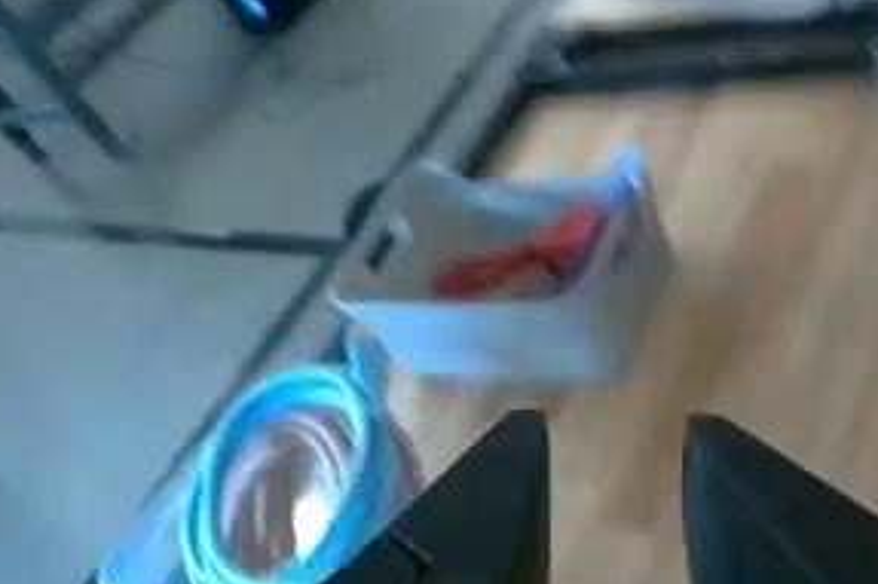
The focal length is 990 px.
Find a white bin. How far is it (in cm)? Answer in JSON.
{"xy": [561, 337], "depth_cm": 57.2}
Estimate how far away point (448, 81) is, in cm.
296.5
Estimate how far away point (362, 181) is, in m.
2.76
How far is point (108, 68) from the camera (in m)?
4.02
